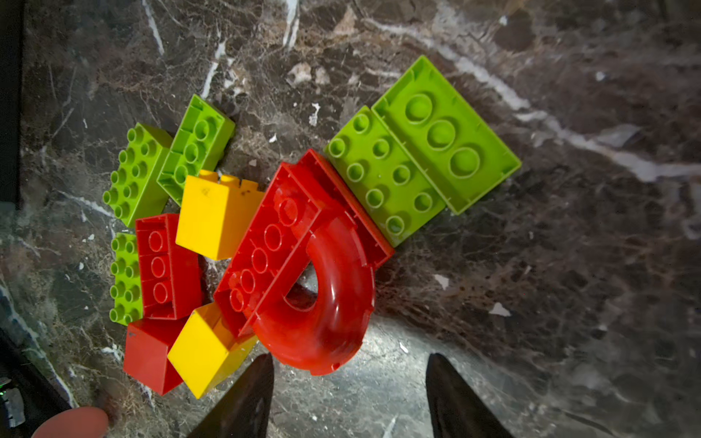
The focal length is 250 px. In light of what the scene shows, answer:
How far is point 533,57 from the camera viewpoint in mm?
110

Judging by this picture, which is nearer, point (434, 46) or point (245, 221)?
point (434, 46)

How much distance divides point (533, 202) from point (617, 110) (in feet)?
0.146

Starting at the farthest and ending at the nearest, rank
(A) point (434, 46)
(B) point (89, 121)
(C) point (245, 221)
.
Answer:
(B) point (89, 121)
(C) point (245, 221)
(A) point (434, 46)

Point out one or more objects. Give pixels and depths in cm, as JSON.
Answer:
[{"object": "red arch", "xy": [326, 303], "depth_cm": 11.0}]

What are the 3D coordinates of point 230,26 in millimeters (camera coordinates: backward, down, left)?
(-165, -126, 78)

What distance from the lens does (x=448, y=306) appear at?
0.409ft

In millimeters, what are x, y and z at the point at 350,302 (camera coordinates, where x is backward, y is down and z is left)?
(-107, 30, -1)

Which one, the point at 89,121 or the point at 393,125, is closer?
the point at 393,125

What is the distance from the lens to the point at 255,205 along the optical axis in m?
0.151

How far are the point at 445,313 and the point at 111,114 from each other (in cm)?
29.5

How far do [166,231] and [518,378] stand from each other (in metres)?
0.217

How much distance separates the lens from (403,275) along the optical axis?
132mm

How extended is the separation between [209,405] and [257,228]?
0.465ft

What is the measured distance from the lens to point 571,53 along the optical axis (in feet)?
0.346

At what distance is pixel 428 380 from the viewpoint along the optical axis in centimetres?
9.6

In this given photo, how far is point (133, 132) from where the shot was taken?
0.553ft

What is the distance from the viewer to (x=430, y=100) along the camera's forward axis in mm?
112
